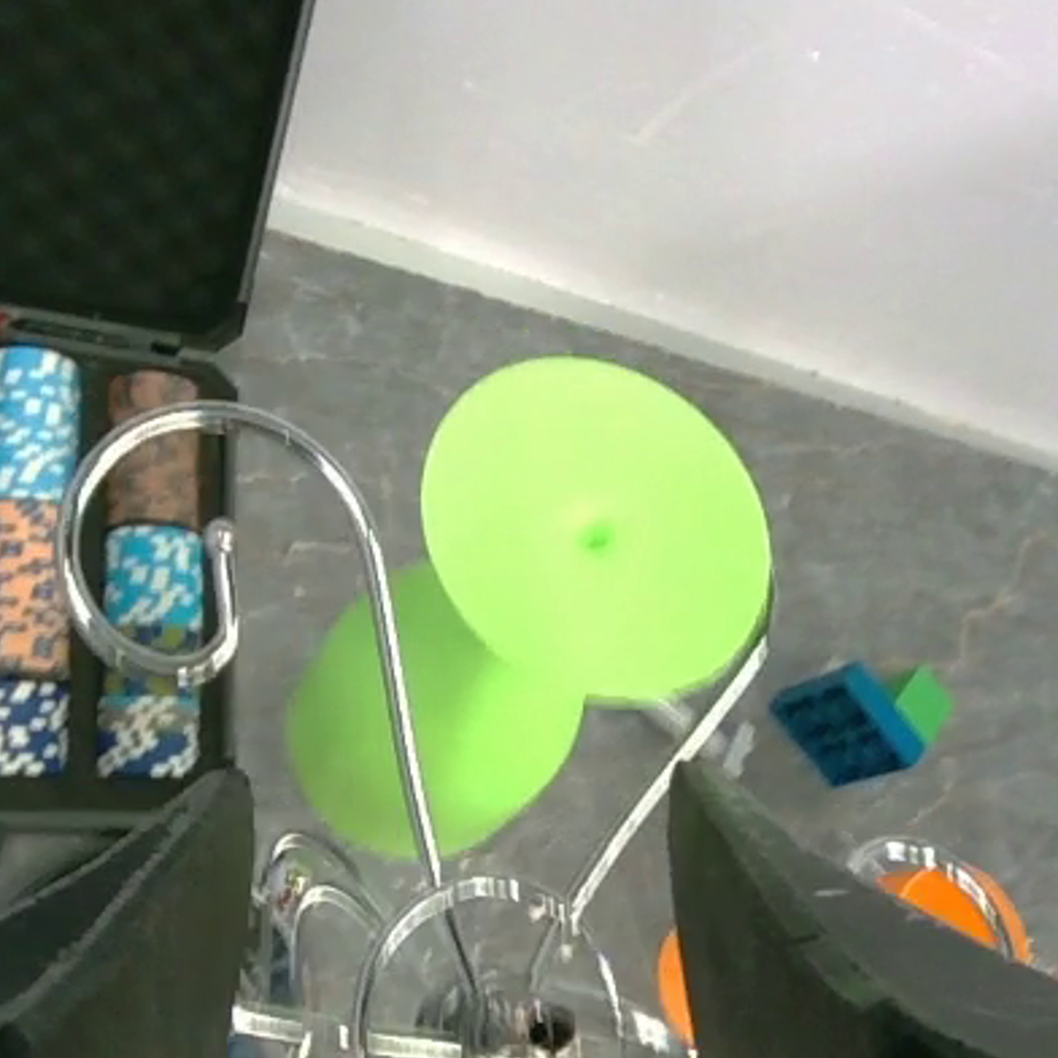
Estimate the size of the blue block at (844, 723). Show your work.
Real size ≈ 6.6 cm
Edge pixels: (813, 681), (882, 774)
Size in pixels = √((882 - 813)² + (774 - 681)²) = 116 px
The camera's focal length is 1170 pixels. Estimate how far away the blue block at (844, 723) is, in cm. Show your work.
Distance = focal length × real size / size in pixels = 1170 × 6.6 / 116 = 66.6 cm
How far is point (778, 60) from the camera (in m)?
0.56
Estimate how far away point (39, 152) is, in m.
0.47
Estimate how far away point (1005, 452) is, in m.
0.86
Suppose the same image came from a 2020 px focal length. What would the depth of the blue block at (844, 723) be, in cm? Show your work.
Distance = focal length × real size / size in pixels = 2020 × 6.6 / 116 = 114.9 cm
